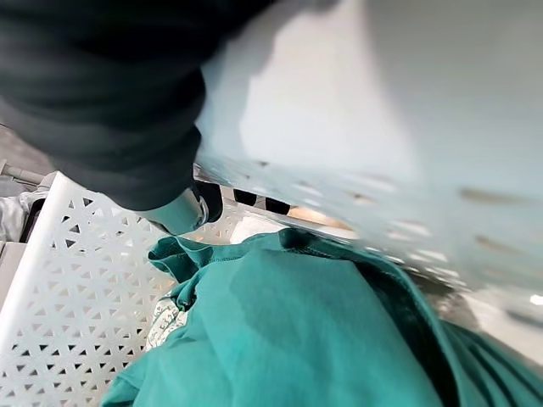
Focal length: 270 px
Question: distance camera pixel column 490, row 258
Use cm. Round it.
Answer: 6 cm

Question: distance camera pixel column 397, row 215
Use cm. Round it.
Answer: 6 cm

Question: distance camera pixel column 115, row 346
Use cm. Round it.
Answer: 19 cm

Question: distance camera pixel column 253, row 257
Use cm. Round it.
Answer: 10 cm

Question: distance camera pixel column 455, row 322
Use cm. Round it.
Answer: 10 cm

